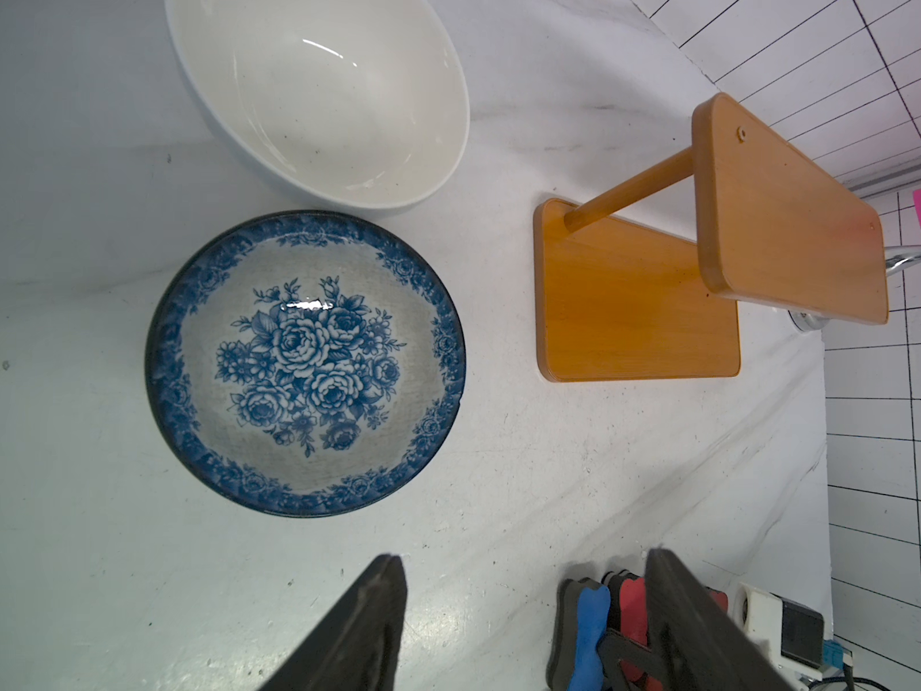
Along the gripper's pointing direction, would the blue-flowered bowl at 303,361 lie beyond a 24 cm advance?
no
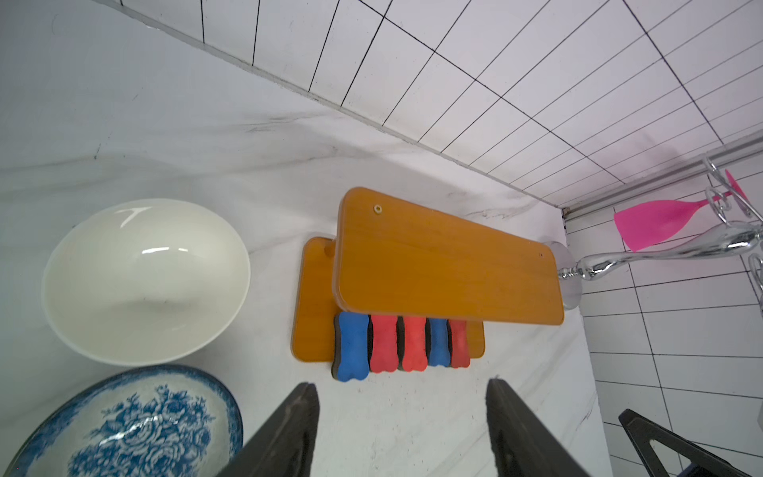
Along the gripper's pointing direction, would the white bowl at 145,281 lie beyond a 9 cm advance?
yes
